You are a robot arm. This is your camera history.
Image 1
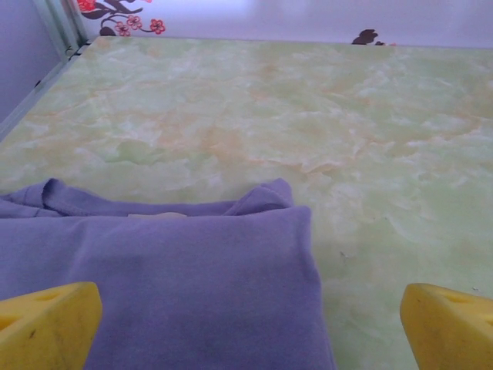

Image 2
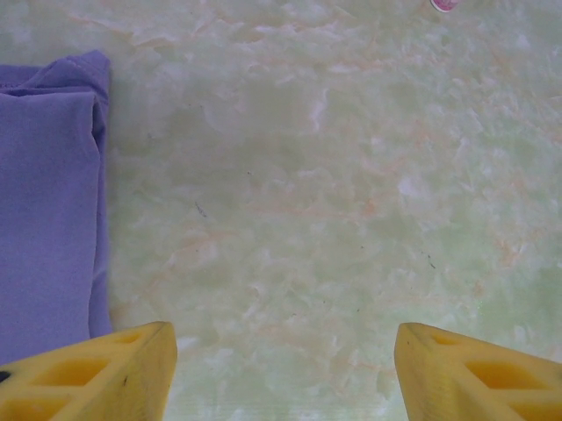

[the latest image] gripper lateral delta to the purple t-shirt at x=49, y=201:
127 mm left
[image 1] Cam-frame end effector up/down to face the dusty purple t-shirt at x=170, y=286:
down
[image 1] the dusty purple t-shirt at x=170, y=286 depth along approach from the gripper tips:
24 mm
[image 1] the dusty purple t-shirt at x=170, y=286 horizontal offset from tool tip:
35 mm left
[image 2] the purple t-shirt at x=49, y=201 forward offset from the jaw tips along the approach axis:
90 mm
